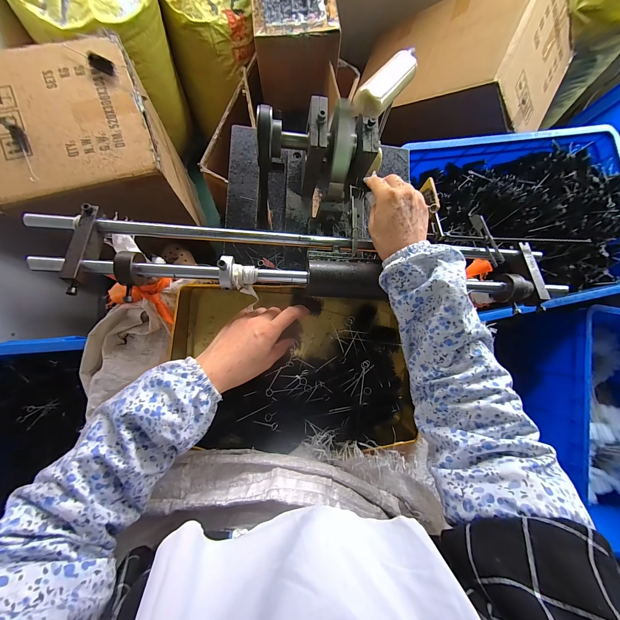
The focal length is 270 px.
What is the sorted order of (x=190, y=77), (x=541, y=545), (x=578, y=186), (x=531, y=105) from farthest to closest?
(x=190, y=77) → (x=531, y=105) → (x=578, y=186) → (x=541, y=545)

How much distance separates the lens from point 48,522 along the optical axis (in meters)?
0.200

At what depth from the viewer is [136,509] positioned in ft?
0.808

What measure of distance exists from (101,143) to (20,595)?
25.16 inches

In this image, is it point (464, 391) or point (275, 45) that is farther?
point (275, 45)

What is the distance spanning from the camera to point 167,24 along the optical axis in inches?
27.27

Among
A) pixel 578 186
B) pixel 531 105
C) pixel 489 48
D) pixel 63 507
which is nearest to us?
pixel 63 507

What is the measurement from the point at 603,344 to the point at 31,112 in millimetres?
1592

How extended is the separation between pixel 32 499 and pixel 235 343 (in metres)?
0.191

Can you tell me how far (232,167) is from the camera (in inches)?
17.18

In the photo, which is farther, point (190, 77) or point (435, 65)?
point (190, 77)

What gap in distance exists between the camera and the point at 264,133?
0.318 meters

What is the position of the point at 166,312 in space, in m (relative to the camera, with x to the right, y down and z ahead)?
(-0.196, 0.003, 0.362)

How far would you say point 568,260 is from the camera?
1.839 ft

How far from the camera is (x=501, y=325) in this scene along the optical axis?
1021mm

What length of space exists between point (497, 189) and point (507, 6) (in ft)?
1.577

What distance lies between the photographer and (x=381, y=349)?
0.403m

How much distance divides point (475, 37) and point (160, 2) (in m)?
0.779

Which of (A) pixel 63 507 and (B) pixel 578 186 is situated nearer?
(A) pixel 63 507

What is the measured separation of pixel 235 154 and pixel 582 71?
1113 mm

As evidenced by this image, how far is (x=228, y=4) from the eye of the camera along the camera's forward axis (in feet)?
2.325

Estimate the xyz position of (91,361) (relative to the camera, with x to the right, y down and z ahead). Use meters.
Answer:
(-0.307, 0.072, 0.374)

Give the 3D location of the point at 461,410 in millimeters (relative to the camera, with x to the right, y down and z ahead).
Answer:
(141, 94, 247)
